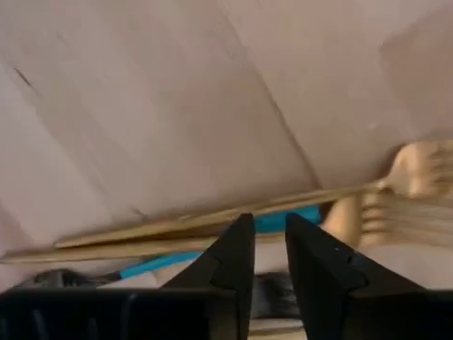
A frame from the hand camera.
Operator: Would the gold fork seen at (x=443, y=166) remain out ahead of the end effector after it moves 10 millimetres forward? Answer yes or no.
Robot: yes
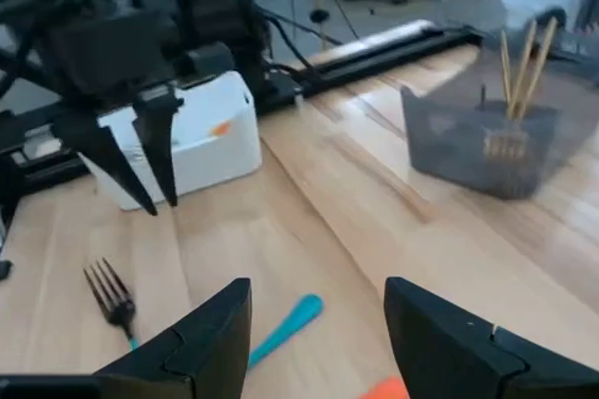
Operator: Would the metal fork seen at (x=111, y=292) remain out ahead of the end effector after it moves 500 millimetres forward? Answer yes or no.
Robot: no
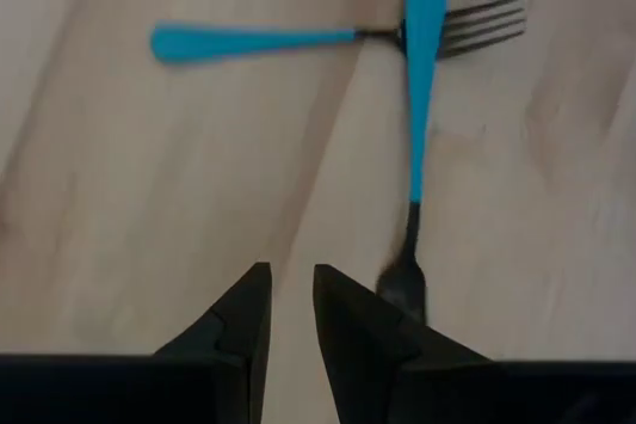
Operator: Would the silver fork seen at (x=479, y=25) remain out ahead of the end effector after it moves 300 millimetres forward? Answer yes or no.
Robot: no
